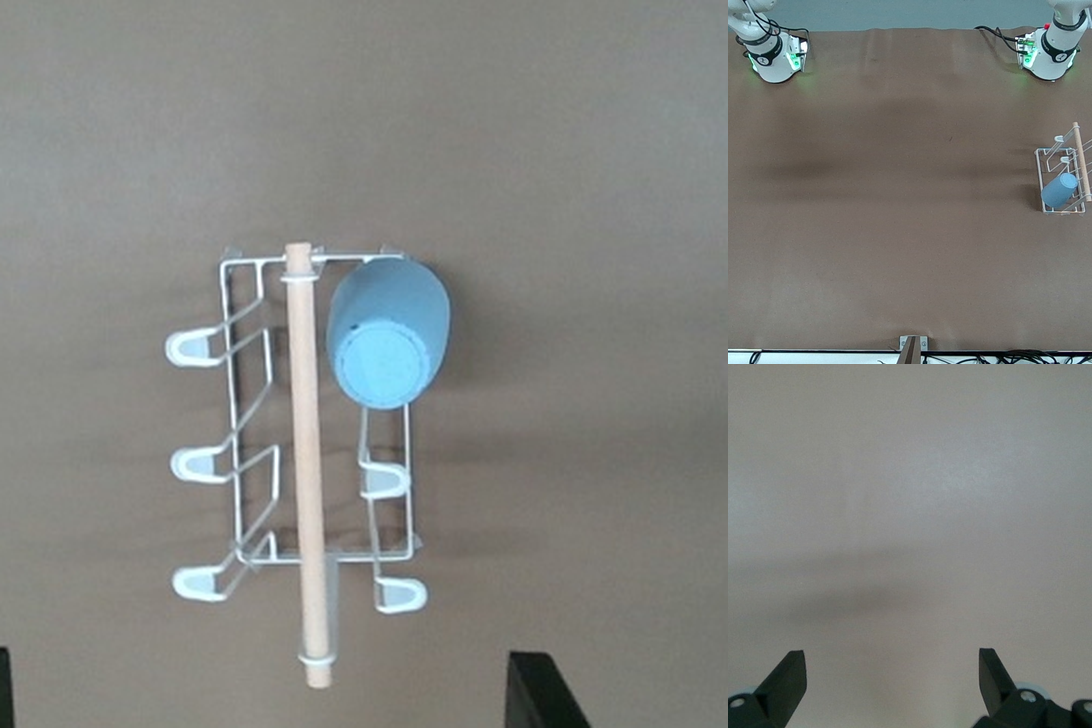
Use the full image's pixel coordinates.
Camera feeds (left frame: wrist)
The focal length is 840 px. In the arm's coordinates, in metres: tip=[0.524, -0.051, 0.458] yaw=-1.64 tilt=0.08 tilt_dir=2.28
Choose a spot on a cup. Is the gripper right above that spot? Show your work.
Cup: at (389, 336)
Spot straight below the gripper: (333, 378)
Error right in the picture ~ 0.036 m
Error up in the picture ~ 0.046 m
Picture right, in the arm's axes = (cos(yaw), sin(yaw)) = (cos(-1.64), sin(-1.64)) = (-0.069, -0.998)
Picture up, in the arm's axes = (-sin(yaw), cos(yaw)) = (0.998, -0.069)
Move = error right * picture right + error up * picture up = 0.036 * (-0.069, -0.998) + 0.046 * (0.998, -0.069) = (0.043, -0.039) m
New position = tip + move = (0.524, -0.051) + (0.043, -0.039) = (0.567, -0.090) m
Length of the move = sqrt(0.043**2 + (-0.039)**2) = 0.058 m
Lined up (within 0.02 m)? 0.058 >= 0.02, so no
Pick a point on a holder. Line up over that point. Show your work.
Holder: at (306, 485)
Spot straight below the gripper: (333, 378)
Error right in the picture ~ -0.011 m
Error up in the picture ~ -0.035 m
Picture right, in the arm's axes = (cos(yaw), sin(yaw)) = (cos(-1.64), sin(-1.64)) = (-0.069, -0.998)
Picture up, in the arm's axes = (-sin(yaw), cos(yaw)) = (0.998, -0.069)
Move = error right * picture right + error up * picture up = -0.011 * (-0.069, -0.998) + (-0.035) * (0.998, -0.069) = (-0.034, 0.013) m
New position = tip + move = (0.524, -0.051) + (-0.034, 0.013) = (0.490, -0.038) m
Length of the move = sqrt((-0.034)**2 + 0.013**2) = 0.036 m
Lined up before moving (within 0.02 m)? 0.036 >= 0.02, so no
